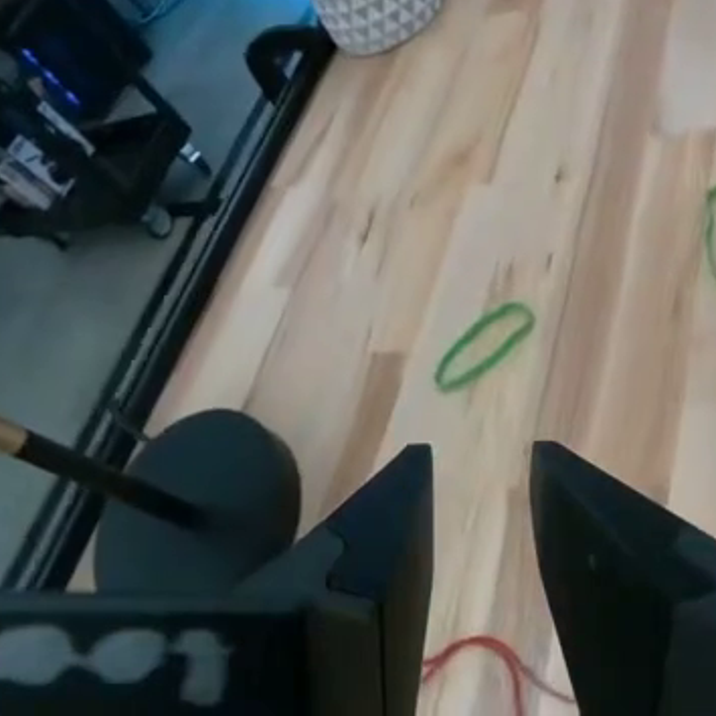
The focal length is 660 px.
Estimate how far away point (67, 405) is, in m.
2.051
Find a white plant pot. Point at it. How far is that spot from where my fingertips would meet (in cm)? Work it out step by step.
Where the fingertips would meet: pixel (487, 473), depth ≈ 11.0 cm
White plant pot: pixel (363, 31), depth ≈ 64.8 cm
Ahead = object depth - fingertip depth = 64.8 - 11.0 = 53.8 cm
Right of the fingertips ≈ -7.3 cm
Down from the fingertips ≈ -34.4 cm
Straight-line distance = √(ahead² + right² + down²) = √(53.8² + (-7.3)² + (-34.4)²) = 64.3 cm
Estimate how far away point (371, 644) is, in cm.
5.1
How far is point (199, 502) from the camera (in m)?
0.422
